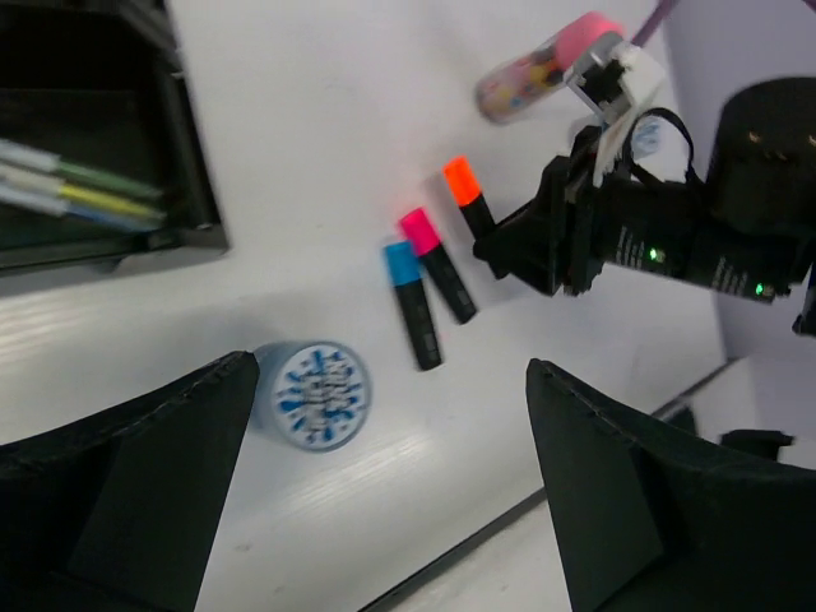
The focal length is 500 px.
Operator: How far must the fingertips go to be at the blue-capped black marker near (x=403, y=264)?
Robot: approximately 25 centimetres
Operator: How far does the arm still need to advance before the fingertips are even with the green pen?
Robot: approximately 14 centimetres
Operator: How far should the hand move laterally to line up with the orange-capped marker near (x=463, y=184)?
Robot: right by 5 centimetres
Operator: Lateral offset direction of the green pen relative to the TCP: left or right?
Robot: left
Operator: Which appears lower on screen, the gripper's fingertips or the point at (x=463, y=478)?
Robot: the point at (x=463, y=478)
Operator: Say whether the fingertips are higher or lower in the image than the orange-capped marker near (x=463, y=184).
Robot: lower
